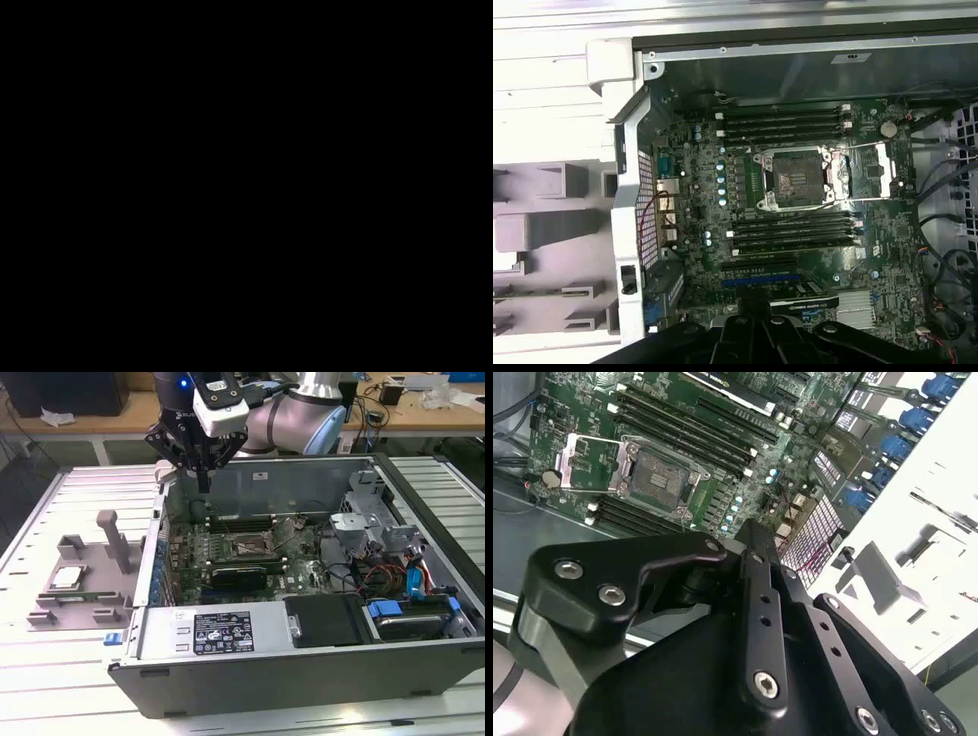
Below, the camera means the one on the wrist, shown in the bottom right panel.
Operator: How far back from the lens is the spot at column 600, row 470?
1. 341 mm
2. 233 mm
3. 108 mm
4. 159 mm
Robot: 1
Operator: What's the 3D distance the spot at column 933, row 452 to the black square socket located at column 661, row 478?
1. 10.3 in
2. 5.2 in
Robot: 1
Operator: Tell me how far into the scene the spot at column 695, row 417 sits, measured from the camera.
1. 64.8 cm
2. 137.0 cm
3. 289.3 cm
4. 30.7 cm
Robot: 4
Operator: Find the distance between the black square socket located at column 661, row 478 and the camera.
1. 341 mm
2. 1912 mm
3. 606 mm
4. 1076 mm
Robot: 1
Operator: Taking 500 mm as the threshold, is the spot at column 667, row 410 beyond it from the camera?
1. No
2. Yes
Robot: 1
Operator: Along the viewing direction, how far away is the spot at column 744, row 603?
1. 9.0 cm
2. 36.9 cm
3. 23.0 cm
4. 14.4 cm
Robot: 1
